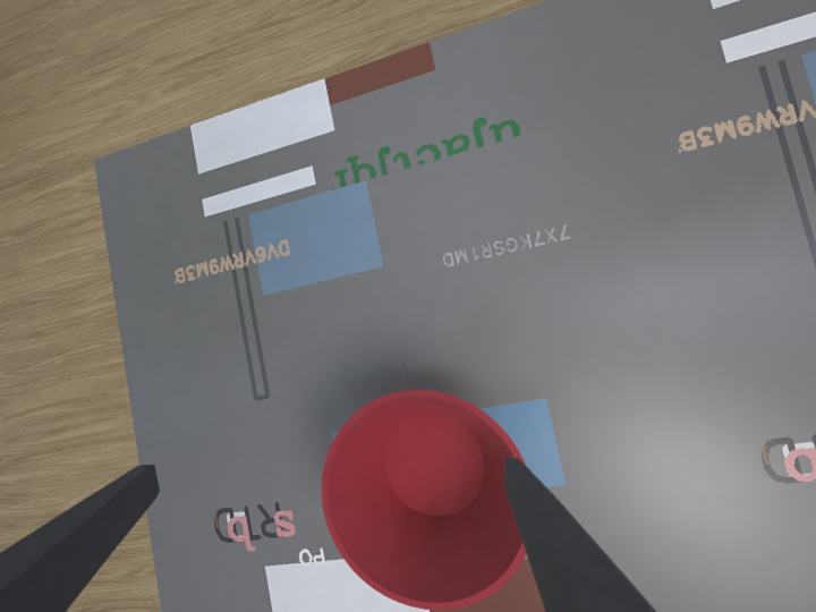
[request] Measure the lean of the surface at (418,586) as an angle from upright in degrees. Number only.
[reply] 24
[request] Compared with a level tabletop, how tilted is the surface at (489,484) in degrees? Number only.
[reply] 64
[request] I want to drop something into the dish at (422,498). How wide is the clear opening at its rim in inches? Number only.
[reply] 3.0
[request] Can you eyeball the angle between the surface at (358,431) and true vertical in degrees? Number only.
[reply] 24
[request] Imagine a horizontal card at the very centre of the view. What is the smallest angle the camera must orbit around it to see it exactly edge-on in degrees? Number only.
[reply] 79
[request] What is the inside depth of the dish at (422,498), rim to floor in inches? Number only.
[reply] 1.3
